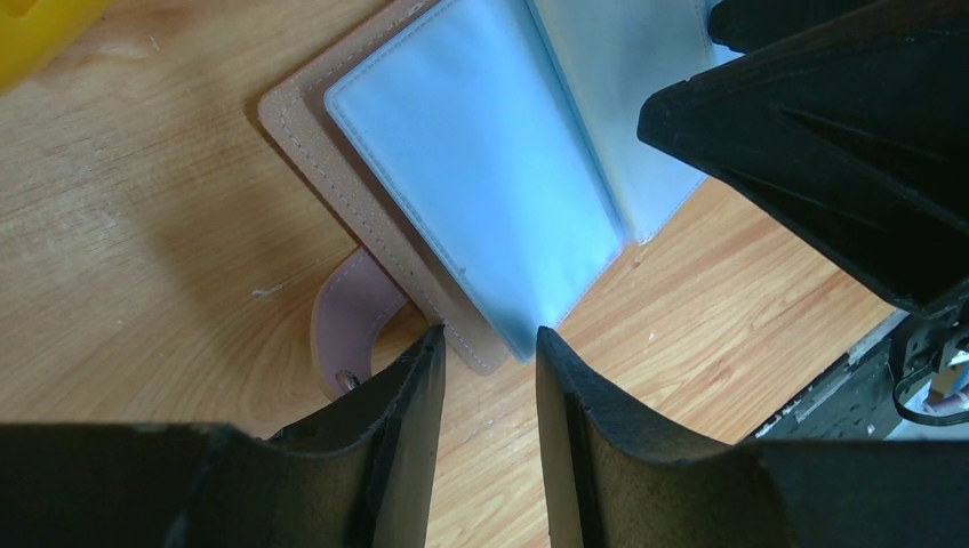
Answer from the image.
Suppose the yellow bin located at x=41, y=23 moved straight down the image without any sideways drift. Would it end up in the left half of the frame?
yes
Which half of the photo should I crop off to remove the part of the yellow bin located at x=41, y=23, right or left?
left
